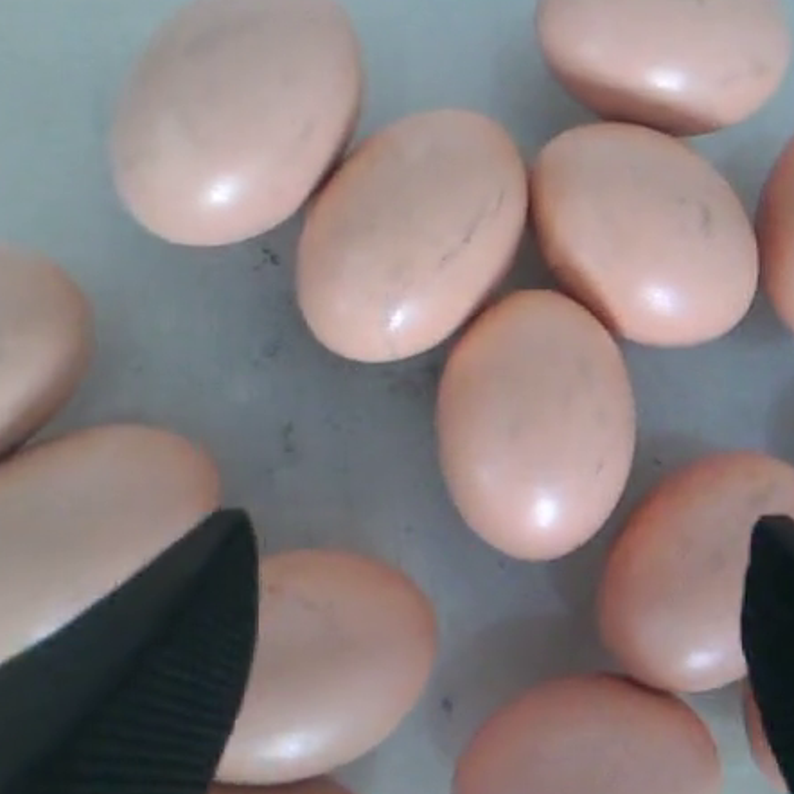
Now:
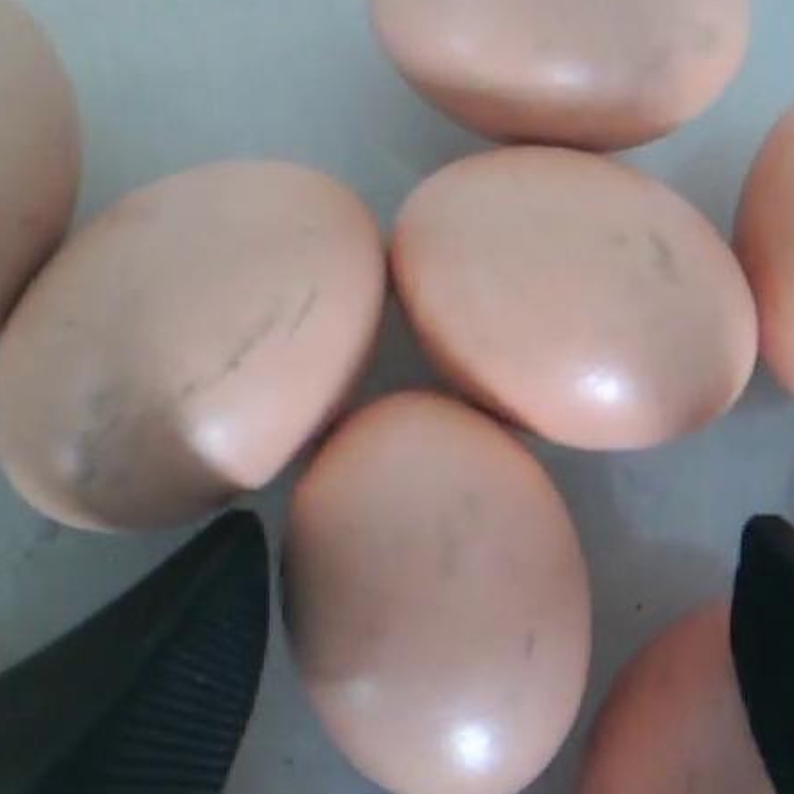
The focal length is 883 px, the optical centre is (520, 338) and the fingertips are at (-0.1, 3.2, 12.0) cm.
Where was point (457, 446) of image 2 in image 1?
[567, 327]
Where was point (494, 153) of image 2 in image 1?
[609, 128]
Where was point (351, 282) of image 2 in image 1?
[511, 204]
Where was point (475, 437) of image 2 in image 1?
[584, 324]
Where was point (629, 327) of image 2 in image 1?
[681, 261]
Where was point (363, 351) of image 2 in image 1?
[511, 255]
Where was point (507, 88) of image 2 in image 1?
[624, 85]
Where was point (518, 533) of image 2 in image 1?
[602, 386]
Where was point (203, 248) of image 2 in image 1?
[433, 166]
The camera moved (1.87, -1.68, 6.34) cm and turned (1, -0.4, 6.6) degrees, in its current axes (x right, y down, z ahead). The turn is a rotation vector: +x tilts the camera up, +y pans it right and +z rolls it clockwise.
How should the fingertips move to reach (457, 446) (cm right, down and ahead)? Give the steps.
Same point in image 1: (567, 327)
Lens distortion: small
Without the rotation = (567, 327) rotated by (-1, 0.4, -6.6) degrees = (572, 337)
Shift in x = 572 − 457 = 115 px
Pixels from centre = 572 − 520 = 52 px
Depth = (focal length × move right − pixels from centre × move ahead) ÷ shift = (883 × 1.87 − 52 × 6.34) ÷ 115 = (1651.21 − 329.68) ÷ 115 = 1321.53 ÷ 115 = 11.5 cm
Right of the camera = (x − centre x) × depth ÷ focal length = (457 − 520) × 11.5 ÷ 883 = -0.8 cm
Down from the camera = (y − centre y) × depth ÷ focal length = (446 − 338) × 11.5 ÷ 883 = 1.4 cm
Offset = (right, down, depth) − fingertips = (-0.8, 1.4, 11.5) − (-0.1, 3.2, 12.0) = (-0.7, -1.8, -0.5) cm
Between the fingers? no
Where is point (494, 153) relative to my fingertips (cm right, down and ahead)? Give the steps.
Same point in image 1: (609, 128)
Lens distortion: small
Without the rotation = (609, 128) rotated by (-1, 0.4, -6.6) degrees = (591, 135)
Shift in x = 591 − 494 = 97 px
Pixels from centre = 591 − 520 = 71 px
Depth = (focal length × move right − pixels from centre × move ahead) ÷ shift = (883 × 1.87 − 71 × 6.34) ÷ 97 = (1651.21 − 450.14) ÷ 97 = 1201.07 ÷ 97 = 12.4 cm
Right of the camera = (x − centre x) × depth ÷ focal length = (494 − 520) × 12.4 ÷ 883 = -0.4 cm
Down from the camera = (y − centre y) × depth ÷ focal length = (153 − 338) × 12.4 ÷ 883 = -2.6 cm
Offset = (right, down, depth) − fingertips = (-0.4, -2.6, 12.4) − (-0.1, 3.2, 12.0) = (-0.3, -5.8, 0.4) cm
Between the fingers? no
